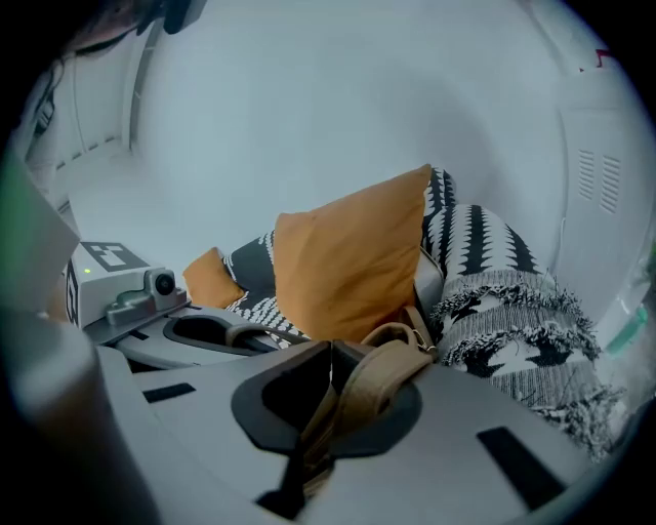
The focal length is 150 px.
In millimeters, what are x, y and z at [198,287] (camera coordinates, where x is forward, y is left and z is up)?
(1050, 1092, -200)

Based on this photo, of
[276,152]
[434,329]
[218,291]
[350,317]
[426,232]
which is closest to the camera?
[434,329]

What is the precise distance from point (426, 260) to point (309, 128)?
1.822ft

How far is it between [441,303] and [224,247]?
1.390 meters

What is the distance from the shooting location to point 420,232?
0.222 m

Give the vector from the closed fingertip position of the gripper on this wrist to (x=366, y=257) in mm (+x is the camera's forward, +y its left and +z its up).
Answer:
(138, -64, 62)

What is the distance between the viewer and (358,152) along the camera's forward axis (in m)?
0.431

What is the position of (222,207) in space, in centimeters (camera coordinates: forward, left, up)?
(86.2, 70.0, 36.3)

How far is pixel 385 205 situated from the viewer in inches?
9.29

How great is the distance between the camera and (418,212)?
0.218m

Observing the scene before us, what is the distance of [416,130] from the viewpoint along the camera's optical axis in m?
0.327

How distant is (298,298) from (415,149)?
54.2cm

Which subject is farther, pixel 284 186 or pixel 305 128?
pixel 284 186

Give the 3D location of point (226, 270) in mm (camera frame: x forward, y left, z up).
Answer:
(1133, 856, -56)

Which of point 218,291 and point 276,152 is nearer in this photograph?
point 276,152

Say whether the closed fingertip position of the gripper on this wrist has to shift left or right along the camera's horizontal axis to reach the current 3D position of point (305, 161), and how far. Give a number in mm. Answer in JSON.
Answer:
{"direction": "left", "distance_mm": 84}

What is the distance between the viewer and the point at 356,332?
26.3 centimetres

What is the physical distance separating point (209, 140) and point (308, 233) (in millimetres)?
903

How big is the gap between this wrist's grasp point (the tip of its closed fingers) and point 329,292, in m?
0.200

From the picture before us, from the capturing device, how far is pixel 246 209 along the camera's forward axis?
2.565 ft

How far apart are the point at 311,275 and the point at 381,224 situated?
19.4cm

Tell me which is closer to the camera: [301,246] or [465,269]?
[465,269]

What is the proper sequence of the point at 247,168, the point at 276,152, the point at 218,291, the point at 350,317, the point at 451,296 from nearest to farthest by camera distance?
the point at 451,296 → the point at 350,317 → the point at 276,152 → the point at 247,168 → the point at 218,291

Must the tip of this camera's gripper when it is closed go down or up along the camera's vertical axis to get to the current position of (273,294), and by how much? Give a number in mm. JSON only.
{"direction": "down", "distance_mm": 130}

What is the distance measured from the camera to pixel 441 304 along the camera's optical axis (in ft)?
0.624

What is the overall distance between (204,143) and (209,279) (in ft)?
3.201

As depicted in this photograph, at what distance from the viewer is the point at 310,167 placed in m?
0.522
